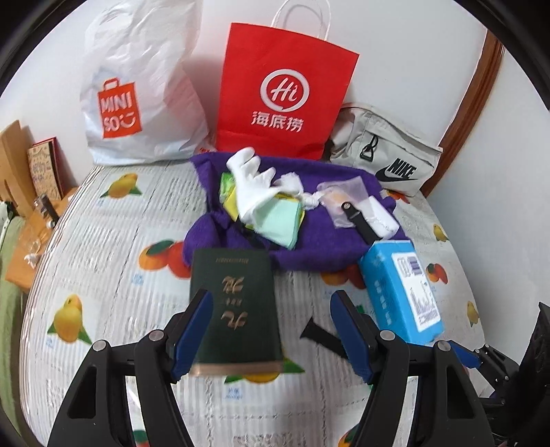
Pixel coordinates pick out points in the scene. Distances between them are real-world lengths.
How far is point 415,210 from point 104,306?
676mm

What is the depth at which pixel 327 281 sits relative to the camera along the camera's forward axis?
280 millimetres

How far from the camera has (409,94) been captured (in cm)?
39.2

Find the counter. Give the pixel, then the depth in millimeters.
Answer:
(102, 220), 248 millimeters

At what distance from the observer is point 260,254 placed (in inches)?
8.23

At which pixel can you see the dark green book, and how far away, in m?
(237, 303), 0.173 m

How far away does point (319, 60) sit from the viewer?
0.842ft

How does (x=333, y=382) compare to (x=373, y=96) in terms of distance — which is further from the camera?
(x=373, y=96)

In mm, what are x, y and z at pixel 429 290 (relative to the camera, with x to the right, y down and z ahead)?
(230, 75, 238)

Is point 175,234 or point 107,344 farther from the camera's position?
point 175,234

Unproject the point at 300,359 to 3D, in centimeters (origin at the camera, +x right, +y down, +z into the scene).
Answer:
(3.3, 13.6, 21.0)

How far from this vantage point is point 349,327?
8.6 centimetres

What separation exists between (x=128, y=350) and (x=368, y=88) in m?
0.624

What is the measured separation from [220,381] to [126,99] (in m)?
0.388

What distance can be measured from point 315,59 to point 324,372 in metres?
0.462

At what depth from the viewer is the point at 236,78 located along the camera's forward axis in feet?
0.927

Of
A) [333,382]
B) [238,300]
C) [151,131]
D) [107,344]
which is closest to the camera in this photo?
[107,344]

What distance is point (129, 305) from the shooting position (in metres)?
0.195

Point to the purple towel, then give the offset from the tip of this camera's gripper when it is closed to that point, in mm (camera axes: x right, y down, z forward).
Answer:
(320, 237), offset (74, -36, 185)

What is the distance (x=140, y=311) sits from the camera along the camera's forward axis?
19.7 cm
